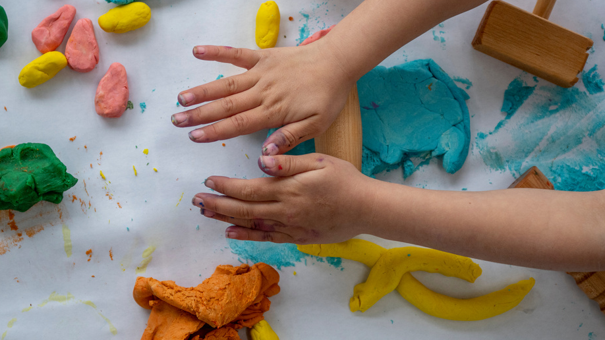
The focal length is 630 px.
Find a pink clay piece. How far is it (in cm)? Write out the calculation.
Position in the image: (82, 47)
Edge pixels: (81, 72), (83, 18)
Size in pixels = √((83 − 81)² + (72 − 18)²) = 54 px
True size ≈ 3.5 cm
Depth = focal length × true size / size in pixels = 630 × 3.5 / 54 = 40.8 cm
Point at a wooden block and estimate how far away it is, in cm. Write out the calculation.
Position in the image: (532, 43)
Edge pixels: (480, 22), (584, 64)
Size in pixels = √((584 − 480)² + (64 − 22)²) = 112 px
True size ≈ 7.1 cm
Depth = focal length × true size / size in pixels = 630 × 7.1 / 112 = 39.9 cm
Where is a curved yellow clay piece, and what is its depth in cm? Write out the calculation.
Position in the image: (423, 292)
Edge pixels: (297, 246), (517, 306)
Size in pixels = √((517 − 297)² + (306 − 246)²) = 228 px
True size ≈ 14.8 cm
Depth = focal length × true size / size in pixels = 630 × 14.8 / 228 = 40.9 cm
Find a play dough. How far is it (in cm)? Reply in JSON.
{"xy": [198, 319], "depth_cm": 38.7}
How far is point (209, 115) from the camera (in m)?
0.366
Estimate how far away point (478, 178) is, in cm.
41.5
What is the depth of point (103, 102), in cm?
40.6
